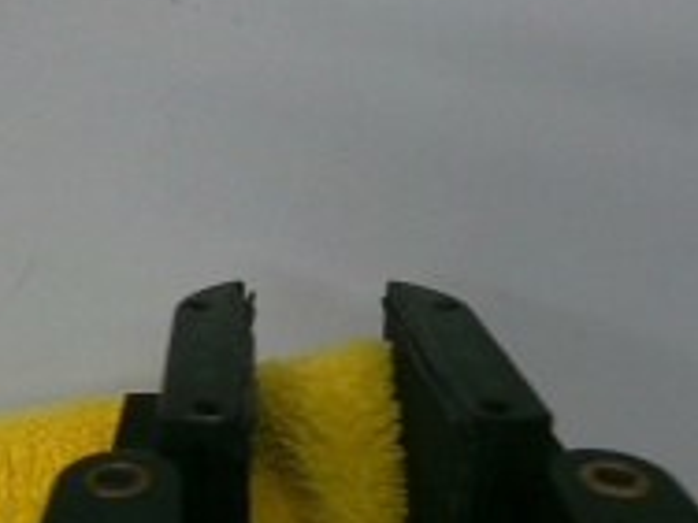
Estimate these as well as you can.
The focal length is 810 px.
Report the depth value at the spot at <536, 250>.
[1] 72 millimetres
[2] 130 millimetres
[3] 235 millimetres
[2] 130 millimetres
So how far is the spot at <135, 64> from the spot at <670, 298>?
[1] 100 millimetres
[2] 218 millimetres
[3] 475 millimetres
[1] 100 millimetres
Please report the distance between the lens and the spot at <670, 298>.
[1] 60 millimetres
[2] 126 millimetres
[3] 264 millimetres
[2] 126 millimetres
Now determine: the spot at <336, 487> or the spot at <595, 313>, which is farther from the camera?
[1] the spot at <595, 313>
[2] the spot at <336, 487>
[1] the spot at <595, 313>
